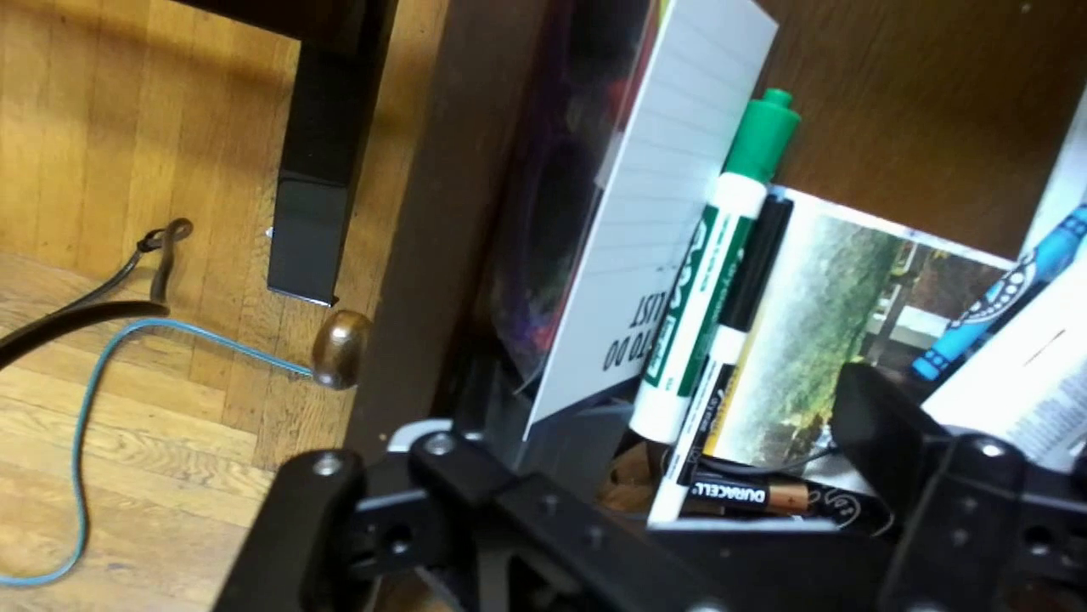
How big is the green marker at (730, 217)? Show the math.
True size: about 12.1 cm
Edge pixels: (646, 437), (780, 90)
Apparent size = sqrt((780 - 646)^2 + (437 - 90)^2) = 372 px
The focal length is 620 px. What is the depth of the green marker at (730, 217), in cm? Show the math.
Depth = focal length * true size / apparent size = 620 * 12.1 / 372 = 20.2 cm
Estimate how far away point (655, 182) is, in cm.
16.8
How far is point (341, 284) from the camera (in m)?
0.762
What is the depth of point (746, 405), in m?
0.230
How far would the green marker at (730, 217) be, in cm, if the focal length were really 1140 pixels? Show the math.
Depth = focal length * true size / apparent size = 1140 * 12.1 / 372 = 37.1 cm
